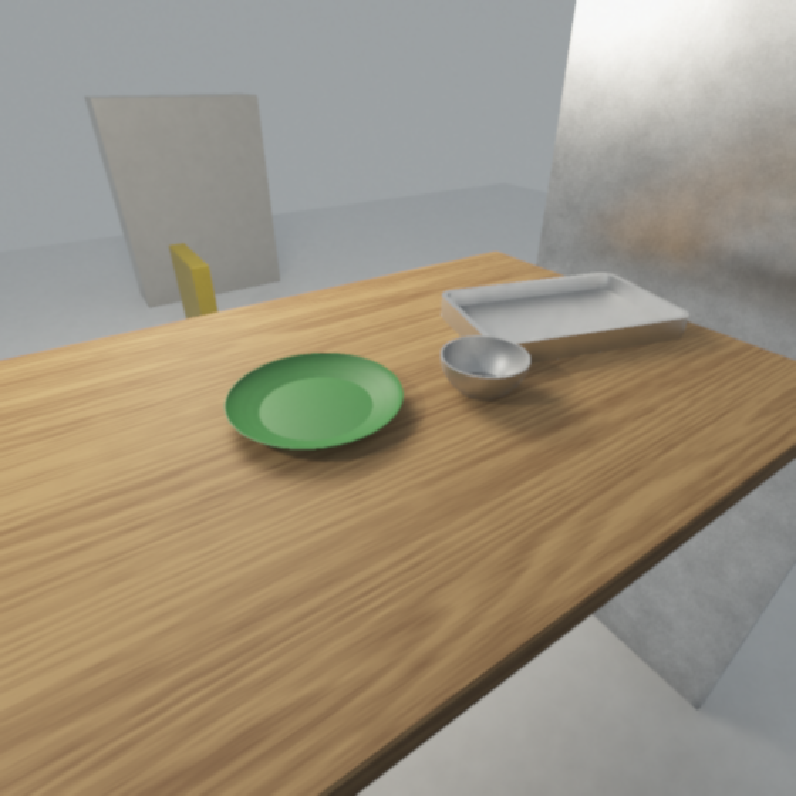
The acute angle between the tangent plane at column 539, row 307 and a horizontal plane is 0 degrees.
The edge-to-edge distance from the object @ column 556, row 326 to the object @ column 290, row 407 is 13 cm.
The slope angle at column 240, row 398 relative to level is 27 degrees.
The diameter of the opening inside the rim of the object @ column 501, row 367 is 9 cm.
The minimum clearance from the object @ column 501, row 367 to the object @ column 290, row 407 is 5 cm.
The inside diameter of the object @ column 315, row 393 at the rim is 18 cm.
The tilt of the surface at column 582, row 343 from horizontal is 90 degrees.
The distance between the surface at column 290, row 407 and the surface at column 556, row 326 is 38 cm.
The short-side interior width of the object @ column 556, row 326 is 17 cm.
